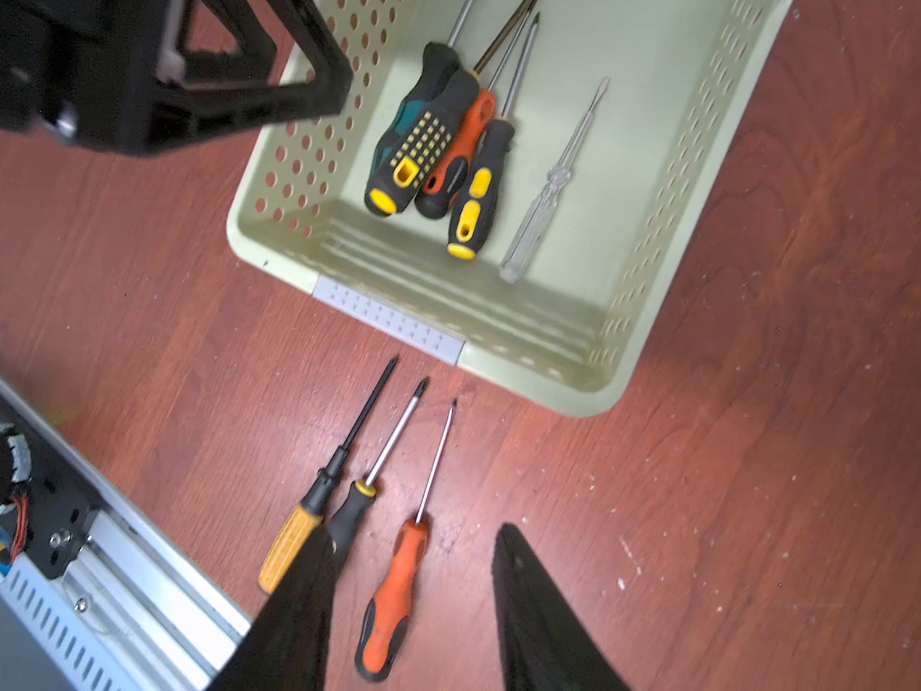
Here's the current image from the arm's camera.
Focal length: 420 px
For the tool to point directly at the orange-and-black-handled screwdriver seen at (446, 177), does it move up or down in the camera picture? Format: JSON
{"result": "up"}
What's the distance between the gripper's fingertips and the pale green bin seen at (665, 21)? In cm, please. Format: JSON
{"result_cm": 30.6}
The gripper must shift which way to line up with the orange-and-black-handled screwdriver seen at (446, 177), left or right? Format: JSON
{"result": "right"}
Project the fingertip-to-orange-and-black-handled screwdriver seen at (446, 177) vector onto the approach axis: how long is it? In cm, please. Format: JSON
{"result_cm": 20.5}
